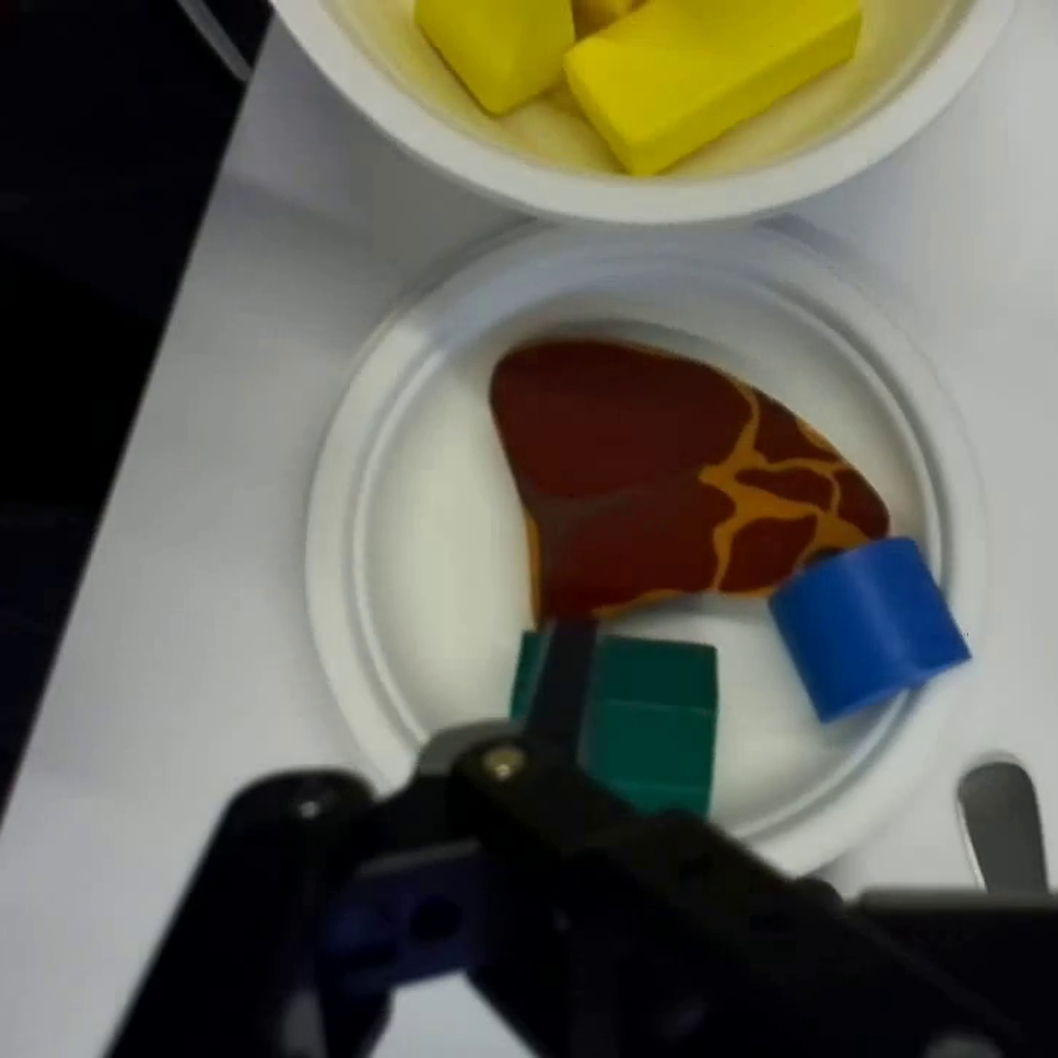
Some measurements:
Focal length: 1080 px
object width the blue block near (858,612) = 34 mm
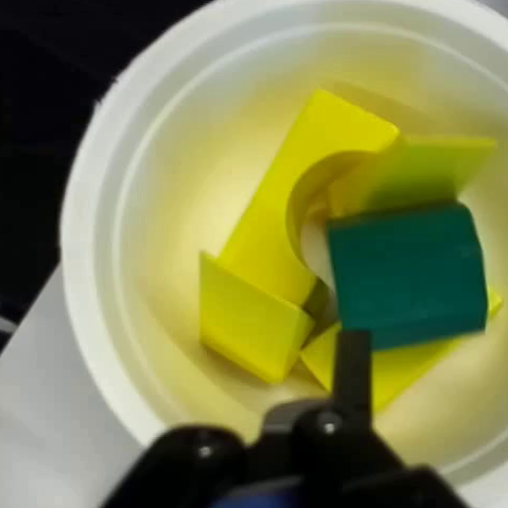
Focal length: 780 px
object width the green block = 43 mm
